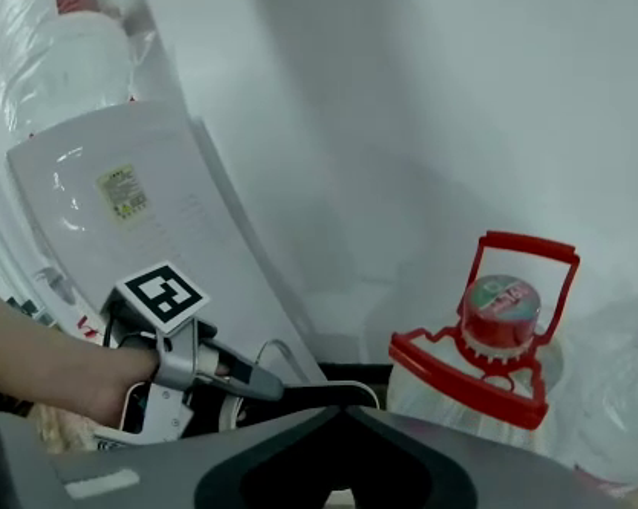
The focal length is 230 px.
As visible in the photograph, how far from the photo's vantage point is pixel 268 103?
33.6cm

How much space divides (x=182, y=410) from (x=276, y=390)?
9.3 centimetres

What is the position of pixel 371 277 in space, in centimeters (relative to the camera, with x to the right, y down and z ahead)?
(9.9, 4.3, 43.4)

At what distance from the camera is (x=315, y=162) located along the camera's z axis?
0.361 metres

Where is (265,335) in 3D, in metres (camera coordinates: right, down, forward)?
(-0.116, 0.167, 0.465)

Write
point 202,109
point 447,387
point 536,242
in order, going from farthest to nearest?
point 202,109 → point 536,242 → point 447,387

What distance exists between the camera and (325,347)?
601mm

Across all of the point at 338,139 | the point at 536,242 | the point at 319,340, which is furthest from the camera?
the point at 319,340

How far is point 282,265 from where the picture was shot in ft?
1.616

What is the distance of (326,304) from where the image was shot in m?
0.514

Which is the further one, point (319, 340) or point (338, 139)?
point (319, 340)

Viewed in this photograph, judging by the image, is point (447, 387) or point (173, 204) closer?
point (447, 387)

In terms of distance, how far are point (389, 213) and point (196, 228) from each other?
308mm

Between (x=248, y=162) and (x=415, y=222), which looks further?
(x=248, y=162)

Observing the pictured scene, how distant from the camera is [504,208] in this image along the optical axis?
0.930 feet

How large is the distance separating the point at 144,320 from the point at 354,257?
13.28 inches

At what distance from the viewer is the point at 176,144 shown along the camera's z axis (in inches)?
13.36

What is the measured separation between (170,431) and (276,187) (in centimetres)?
37.0

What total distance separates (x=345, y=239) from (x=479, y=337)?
0.960 feet

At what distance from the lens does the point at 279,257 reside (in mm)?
485

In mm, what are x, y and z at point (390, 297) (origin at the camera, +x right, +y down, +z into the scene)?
(144, 84, 441)

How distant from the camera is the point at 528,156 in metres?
0.237

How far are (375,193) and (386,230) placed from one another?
64 mm
